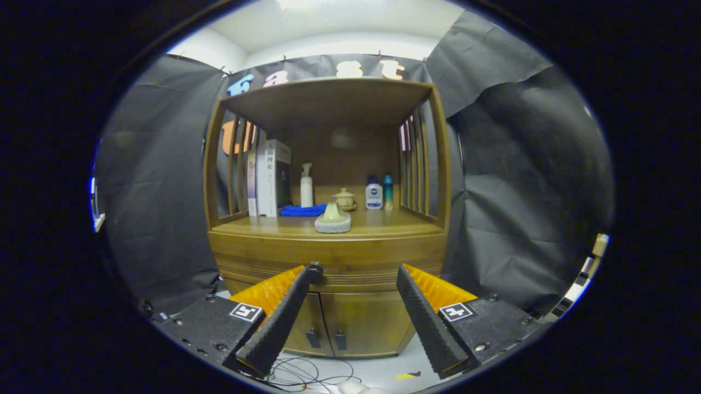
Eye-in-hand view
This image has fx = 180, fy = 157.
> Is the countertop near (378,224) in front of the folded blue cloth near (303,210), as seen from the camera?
yes
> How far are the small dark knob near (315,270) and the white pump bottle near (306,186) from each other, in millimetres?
400
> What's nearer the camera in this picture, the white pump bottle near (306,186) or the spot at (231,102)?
spot at (231,102)
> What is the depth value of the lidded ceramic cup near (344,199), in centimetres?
59.3
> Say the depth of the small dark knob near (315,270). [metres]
0.283
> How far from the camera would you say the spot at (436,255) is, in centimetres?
32.3
